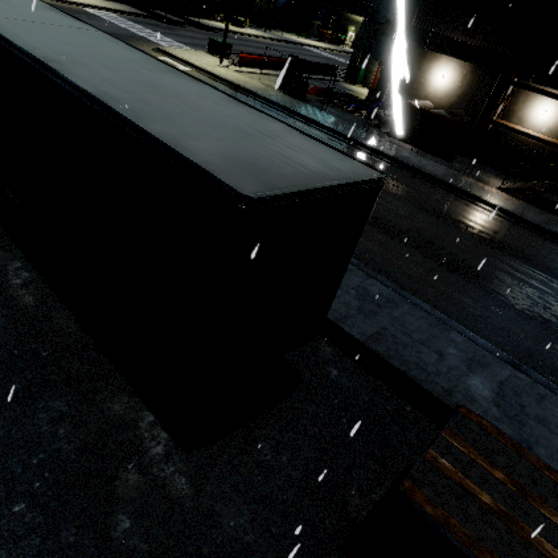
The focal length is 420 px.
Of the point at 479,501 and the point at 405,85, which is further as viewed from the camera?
the point at 405,85

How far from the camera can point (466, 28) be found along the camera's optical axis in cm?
2886

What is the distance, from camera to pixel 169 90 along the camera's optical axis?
6.74 metres

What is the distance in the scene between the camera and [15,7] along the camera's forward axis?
9397 mm

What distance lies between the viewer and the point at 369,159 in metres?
21.7

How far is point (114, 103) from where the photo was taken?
5.45 meters

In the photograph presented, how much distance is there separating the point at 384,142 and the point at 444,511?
891 inches

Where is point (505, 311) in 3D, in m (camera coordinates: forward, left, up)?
(12.01, -6.27, -0.93)

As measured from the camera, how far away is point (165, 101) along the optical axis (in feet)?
20.3

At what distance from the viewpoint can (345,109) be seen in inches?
1168

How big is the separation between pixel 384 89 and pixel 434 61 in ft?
12.4

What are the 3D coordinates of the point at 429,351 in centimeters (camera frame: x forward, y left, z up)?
(902, -316, -154)

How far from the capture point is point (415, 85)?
31.7 metres

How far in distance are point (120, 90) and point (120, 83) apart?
1.27 ft

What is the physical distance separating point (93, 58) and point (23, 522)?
7029 mm

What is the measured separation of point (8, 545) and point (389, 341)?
7.17 metres

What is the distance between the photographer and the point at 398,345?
8.88 metres

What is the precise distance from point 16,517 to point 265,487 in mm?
3170

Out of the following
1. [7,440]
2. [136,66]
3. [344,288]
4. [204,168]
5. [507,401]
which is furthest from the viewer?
[344,288]

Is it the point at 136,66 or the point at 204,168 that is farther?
the point at 136,66

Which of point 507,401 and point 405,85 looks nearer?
point 507,401

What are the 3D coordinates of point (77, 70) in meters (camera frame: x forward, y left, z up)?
(6.33, 2.98, 3.06)

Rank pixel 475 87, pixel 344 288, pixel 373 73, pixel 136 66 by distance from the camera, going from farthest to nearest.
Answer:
pixel 373 73 → pixel 475 87 → pixel 344 288 → pixel 136 66
